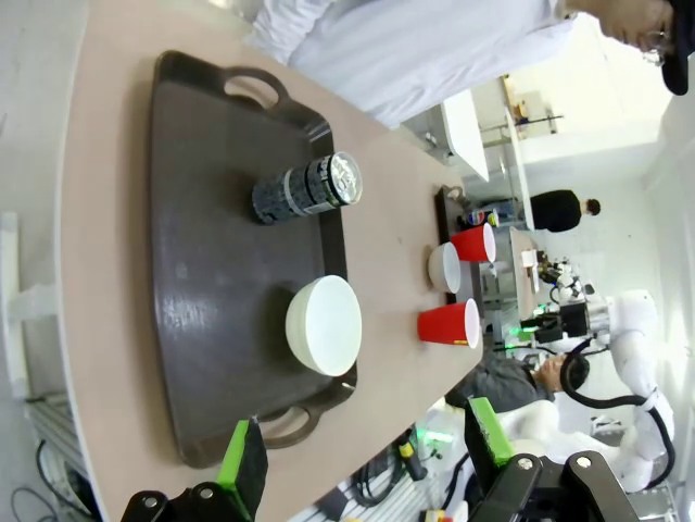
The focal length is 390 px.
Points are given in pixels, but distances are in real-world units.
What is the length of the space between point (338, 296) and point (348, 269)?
138 millimetres

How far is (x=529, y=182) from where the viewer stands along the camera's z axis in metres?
4.268

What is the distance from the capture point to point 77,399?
233mm

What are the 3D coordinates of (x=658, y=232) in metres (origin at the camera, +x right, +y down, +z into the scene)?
(3.719, -0.416, 3.653)

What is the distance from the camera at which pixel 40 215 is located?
2.641 feet

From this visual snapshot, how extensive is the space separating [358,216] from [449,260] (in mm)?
331

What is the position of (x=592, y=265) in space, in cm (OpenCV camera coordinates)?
(300.9, -1.4, 419.7)

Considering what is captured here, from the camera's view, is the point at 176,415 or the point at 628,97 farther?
the point at 628,97

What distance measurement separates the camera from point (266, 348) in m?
0.414

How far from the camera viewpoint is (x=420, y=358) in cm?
78.4

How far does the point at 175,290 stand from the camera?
324 millimetres

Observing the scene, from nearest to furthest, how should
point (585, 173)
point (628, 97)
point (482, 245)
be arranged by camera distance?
point (482, 245)
point (628, 97)
point (585, 173)

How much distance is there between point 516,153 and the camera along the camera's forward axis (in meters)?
3.791

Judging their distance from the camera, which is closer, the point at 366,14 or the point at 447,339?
the point at 366,14

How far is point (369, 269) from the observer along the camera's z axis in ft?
2.090

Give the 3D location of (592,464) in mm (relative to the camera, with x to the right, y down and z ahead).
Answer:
(65, 53, 81)

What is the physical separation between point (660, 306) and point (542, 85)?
2.979 metres

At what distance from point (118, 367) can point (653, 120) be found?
4.514m

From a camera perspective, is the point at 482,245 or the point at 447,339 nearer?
the point at 447,339

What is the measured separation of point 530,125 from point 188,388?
14.640 feet

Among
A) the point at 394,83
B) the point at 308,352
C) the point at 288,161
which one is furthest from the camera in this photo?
the point at 394,83

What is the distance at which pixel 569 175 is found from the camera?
13.079 ft

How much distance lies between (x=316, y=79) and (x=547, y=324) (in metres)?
0.706
